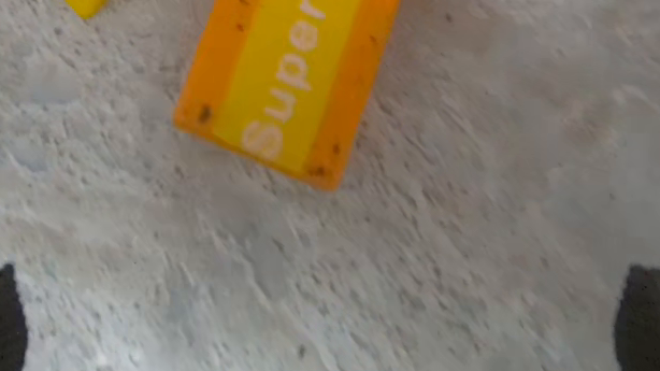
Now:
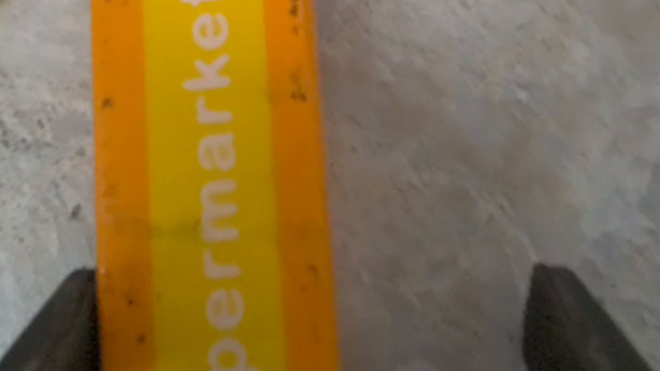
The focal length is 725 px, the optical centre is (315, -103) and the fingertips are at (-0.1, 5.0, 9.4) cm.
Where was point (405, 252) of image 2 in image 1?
[619, 4]
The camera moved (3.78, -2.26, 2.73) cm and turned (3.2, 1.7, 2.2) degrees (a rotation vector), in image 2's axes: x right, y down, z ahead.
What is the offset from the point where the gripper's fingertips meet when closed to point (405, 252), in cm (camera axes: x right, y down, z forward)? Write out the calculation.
Match in image 1: (619, 4)
Lens distortion: small
Corrected for the turn = (619, 4) rotated by (-3.2, -1.7, -2.2) degrees = (601, 33)
Shift in y = 33 - 252 = -219 px
Pixels from centre = 33 - (-103) = 136 px
Depth = (focal length * move down - pixels from centre * move ahead) / shift = (725 * (-2.26) - 136 * 2.73) / (-219) = (-1638.5 - 371.28) / (-219) = -2009.78 / (-219) = 9.2 cm
Right of the camera: about 1.2 cm
Down from the camera: about 4.2 cm
Offset = (right, down, depth) - fingertips = (1.2, 4.2, 9.2) - (-0.1, 5.0, 9.4) = (1.3, -0.8, -0.2) cm
Between the fingers? yes
